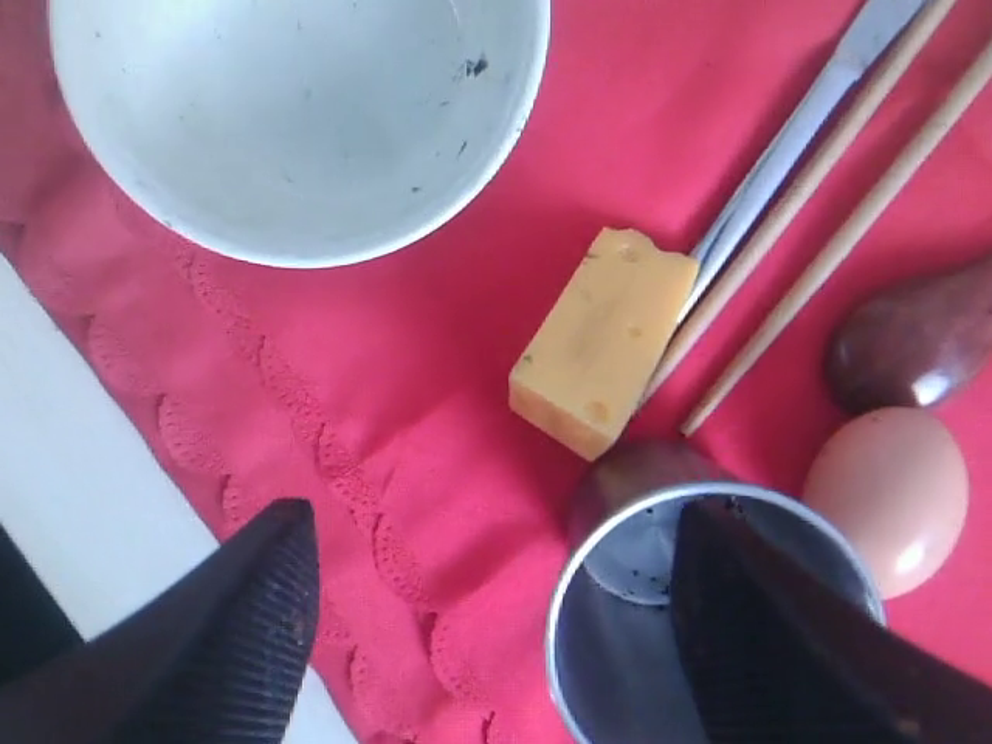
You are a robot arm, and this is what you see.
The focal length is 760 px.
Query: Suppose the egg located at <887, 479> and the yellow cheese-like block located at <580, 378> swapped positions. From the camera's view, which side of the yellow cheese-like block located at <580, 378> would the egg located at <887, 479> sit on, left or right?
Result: Left
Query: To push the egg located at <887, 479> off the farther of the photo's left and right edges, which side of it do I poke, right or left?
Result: Right
